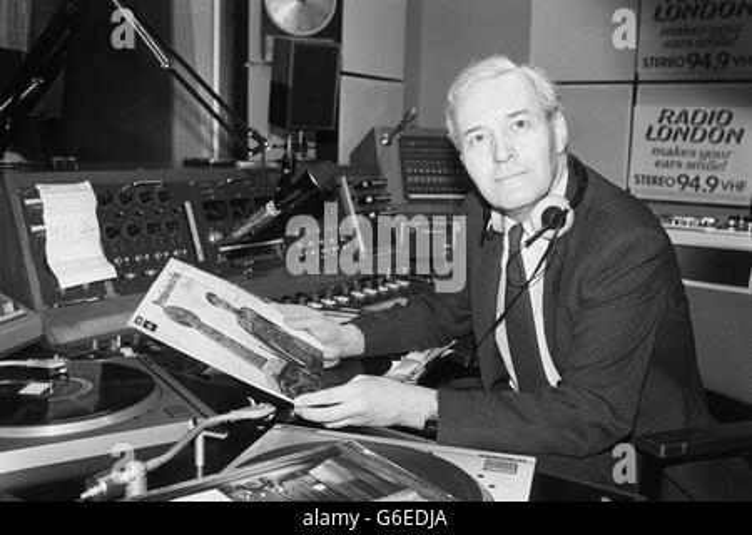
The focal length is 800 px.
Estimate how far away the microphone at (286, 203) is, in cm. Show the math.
Edges: (224, 238), (337, 167)
True size parallel to the image plane ≈ 32.4 cm
Apparent size = √((337 − 224)² + (238 − 167)²) = 133 px
Depth = focal length × true size / apparent size = 800 × 32.4 / 133 = 194.9 cm
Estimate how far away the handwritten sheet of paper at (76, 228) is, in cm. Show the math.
Edges: (63, 183), (84, 285)
True size parallel to the image plane ≈ 21.2 cm
Apparent size = √((84 − 63)² + (285 − 183)²) = 104 px
Depth = focal length × true size / apparent size = 800 × 21.2 / 104 = 163.1 cm
